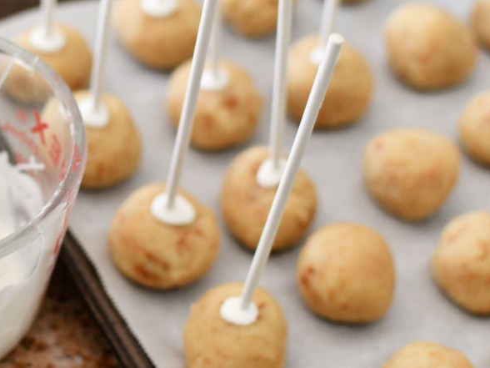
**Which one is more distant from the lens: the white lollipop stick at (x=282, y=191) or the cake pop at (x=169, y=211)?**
The cake pop.

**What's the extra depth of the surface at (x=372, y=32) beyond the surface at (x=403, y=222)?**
Roughly 9.0 cm.

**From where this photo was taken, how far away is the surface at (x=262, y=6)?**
Roughly 61.1 cm.

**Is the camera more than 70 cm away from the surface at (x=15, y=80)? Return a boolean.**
False

